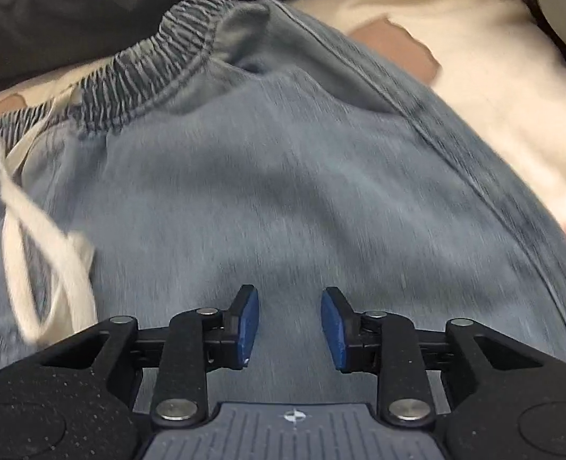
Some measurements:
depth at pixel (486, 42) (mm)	182
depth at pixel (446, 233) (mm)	142
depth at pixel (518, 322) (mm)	124
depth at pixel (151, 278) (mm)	158
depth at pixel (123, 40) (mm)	263
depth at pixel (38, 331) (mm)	134
